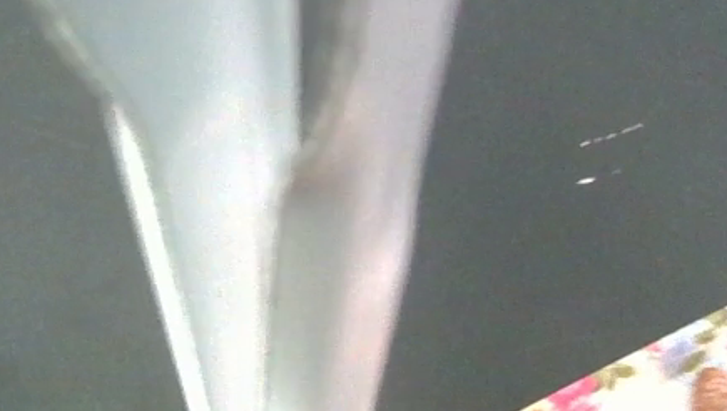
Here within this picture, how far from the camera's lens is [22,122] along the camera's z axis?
1.081 feet

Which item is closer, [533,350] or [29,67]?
[533,350]

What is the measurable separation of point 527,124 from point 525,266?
74mm

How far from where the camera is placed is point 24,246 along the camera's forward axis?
29.1 cm

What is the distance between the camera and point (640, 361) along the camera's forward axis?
25.9cm

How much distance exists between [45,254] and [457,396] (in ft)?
0.568

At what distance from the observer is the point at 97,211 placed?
11.92 inches

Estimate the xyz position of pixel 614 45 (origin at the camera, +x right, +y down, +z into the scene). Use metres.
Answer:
(0.121, -0.078, 0.367)

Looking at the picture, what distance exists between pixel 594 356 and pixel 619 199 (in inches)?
2.90

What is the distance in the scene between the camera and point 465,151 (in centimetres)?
32.7

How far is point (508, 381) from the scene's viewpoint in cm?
26.8

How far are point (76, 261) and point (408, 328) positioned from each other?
13.7cm

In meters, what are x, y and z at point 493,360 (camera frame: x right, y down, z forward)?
(0.046, 0.056, 0.272)

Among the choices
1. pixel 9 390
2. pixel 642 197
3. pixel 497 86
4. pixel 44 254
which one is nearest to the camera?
pixel 9 390

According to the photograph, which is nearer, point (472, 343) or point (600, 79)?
point (472, 343)

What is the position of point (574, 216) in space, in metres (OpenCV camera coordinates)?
(0.085, 0.004, 0.310)

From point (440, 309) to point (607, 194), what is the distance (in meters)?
0.091

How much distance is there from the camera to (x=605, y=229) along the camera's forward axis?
12.07 inches

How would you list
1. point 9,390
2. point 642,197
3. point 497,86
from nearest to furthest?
1. point 9,390
2. point 642,197
3. point 497,86

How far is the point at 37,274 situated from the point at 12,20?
0.547 ft

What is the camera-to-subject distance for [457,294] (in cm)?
28.7

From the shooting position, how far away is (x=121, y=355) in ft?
0.874

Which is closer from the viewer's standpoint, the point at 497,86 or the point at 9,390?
the point at 9,390
